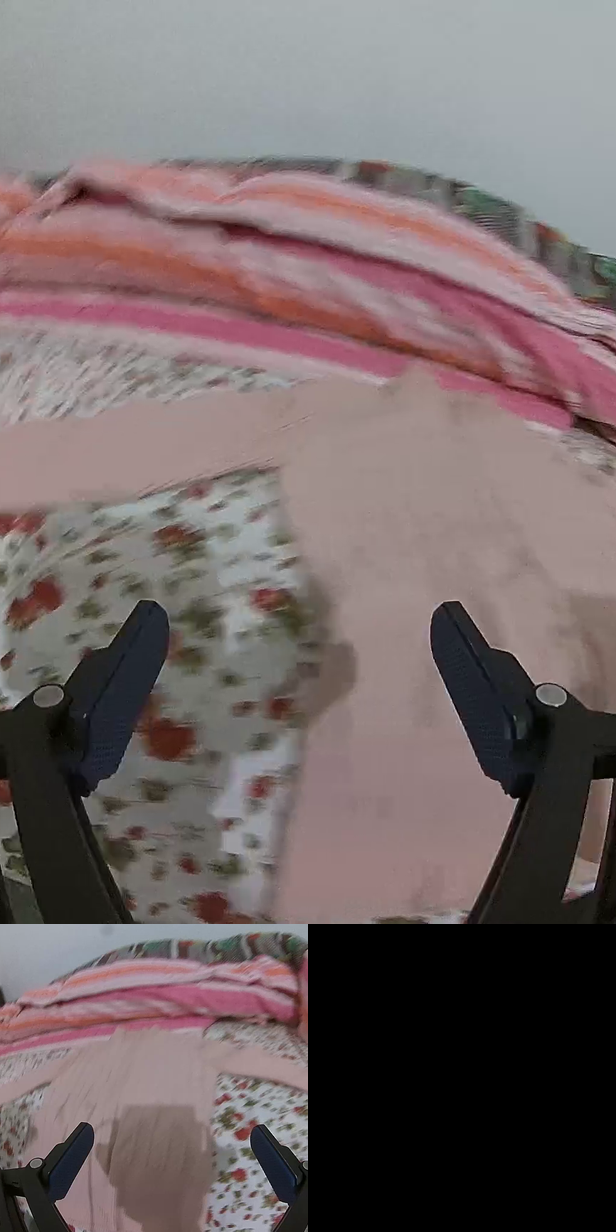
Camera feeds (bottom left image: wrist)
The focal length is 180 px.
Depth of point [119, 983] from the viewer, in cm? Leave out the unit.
51.9
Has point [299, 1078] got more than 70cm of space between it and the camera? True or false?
False
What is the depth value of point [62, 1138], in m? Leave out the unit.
0.274
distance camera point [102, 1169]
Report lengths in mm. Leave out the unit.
234
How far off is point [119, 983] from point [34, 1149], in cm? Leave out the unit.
50.4
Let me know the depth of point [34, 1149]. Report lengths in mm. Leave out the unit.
268
